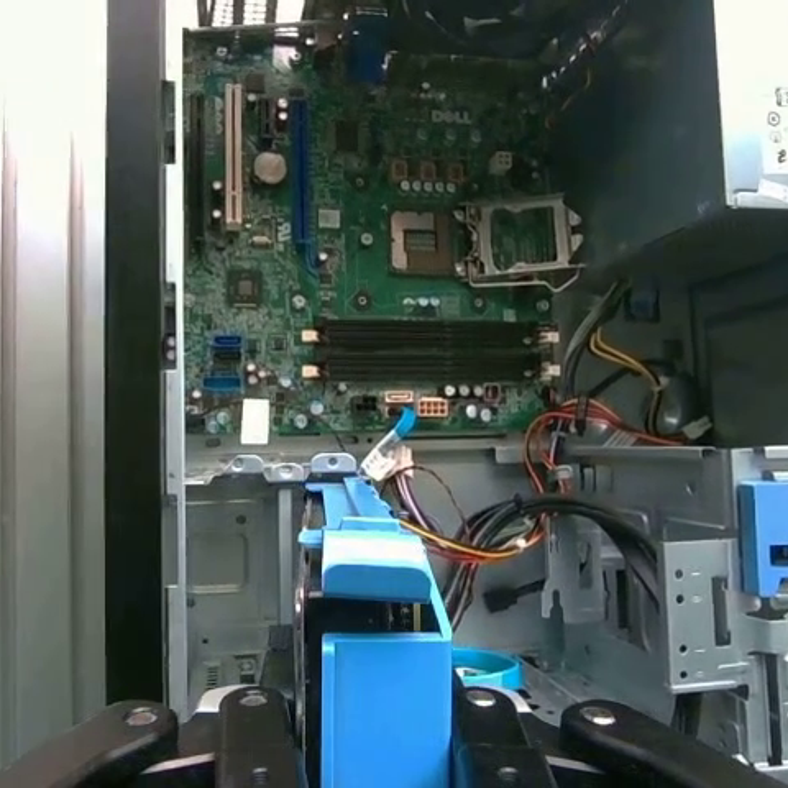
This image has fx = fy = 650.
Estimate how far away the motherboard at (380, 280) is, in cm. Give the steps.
Real size ≈ 22.6 cm
Endpoints: (380, 73), (380, 429)
Apparent size = 429 - 73 = 356 px
Depth = focal length · real size / apparent size = 650 · 22.6 / 356 = 41.3 cm
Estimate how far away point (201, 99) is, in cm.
39.1
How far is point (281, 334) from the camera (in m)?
0.39
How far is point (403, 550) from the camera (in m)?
0.12
